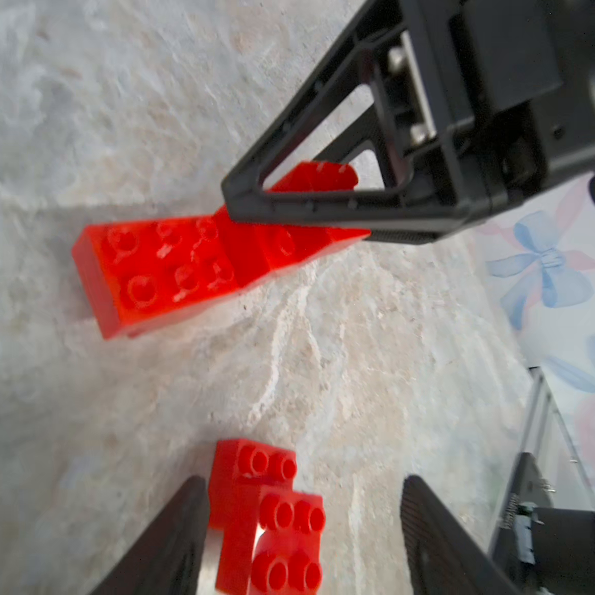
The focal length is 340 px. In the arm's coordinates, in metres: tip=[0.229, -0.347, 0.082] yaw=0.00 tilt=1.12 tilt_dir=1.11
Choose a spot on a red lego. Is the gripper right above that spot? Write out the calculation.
Red lego: pixel (157, 270)
Going straight down, the gripper lands at: (191, 486)
Error right in the image ≈ -0.042 m
Error up in the image ≈ 0.061 m
Image right, in the arm's axes = (cos(yaw), sin(yaw)) = (cos(0.00), sin(0.00)) = (1.000, 0.000)
Image up, in the arm's axes = (-sin(yaw), cos(yaw)) = (0.000, 1.000)
Move = error right * image right + error up * image up = -0.042 * (1.000, 0.000) + 0.061 * (0.000, 1.000) = (-0.042, 0.061) m
Goal = tip + move = (0.229, -0.347) + (-0.042, 0.061) = (0.187, -0.286) m
Length of the move = sqrt((-0.042)^2 + 0.061^2) = 0.074 m
Lined up (within 0.02 m)? 0.074 >= 0.02, so no
